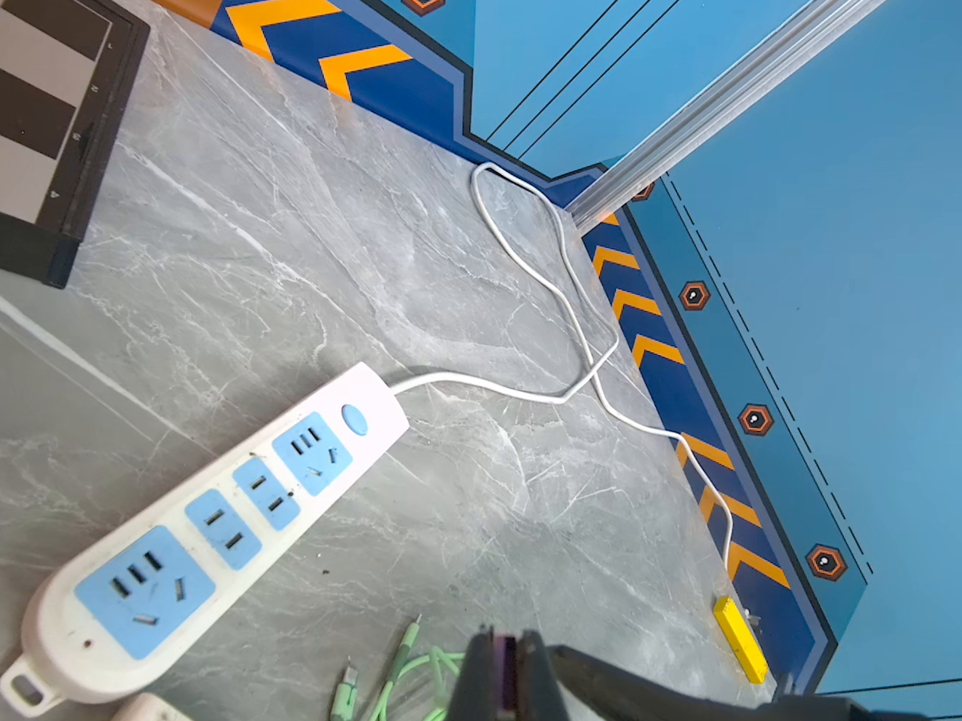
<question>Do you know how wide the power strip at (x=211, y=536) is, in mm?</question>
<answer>49</answer>
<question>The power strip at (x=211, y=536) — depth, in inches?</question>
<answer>8.2</answer>
